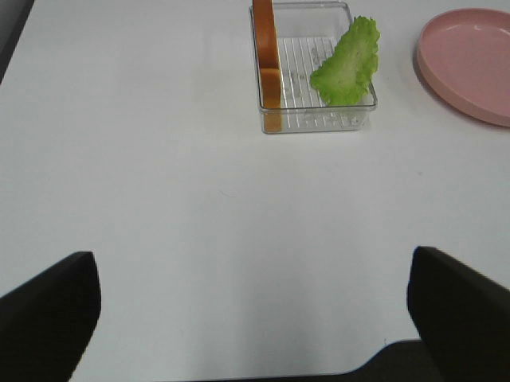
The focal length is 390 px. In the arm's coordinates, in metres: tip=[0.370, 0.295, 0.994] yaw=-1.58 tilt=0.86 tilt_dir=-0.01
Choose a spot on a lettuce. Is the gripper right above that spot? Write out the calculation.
Lettuce: pixel (348, 64)
Spot straight below the gripper: (242, 348)
Gap right in the picture ≈ 0.124 m
Gap up in the picture ≈ 0.324 m
Picture right, in the arm's axes = (cos(yaw), sin(yaw)) = (cos(-1.58), sin(-1.58)) = (-0.009, -1.000)
Picture up, in the arm's axes = (-sin(yaw), cos(yaw)) = (1.000, -0.009)
Move = gap right × picture right + gap up × picture up = 0.124 × (-0.009, -1.000) + 0.324 × (1.000, -0.009) = (0.323, -0.127) m
New position = tip + move = (0.370, 0.295) + (0.323, -0.127) = (0.693, 0.168) m
Length of the move = √(0.323² + (-0.127)²) = 0.347 m
Lined up (within 0.02 m)? 0.347 ≥ 0.02, so no
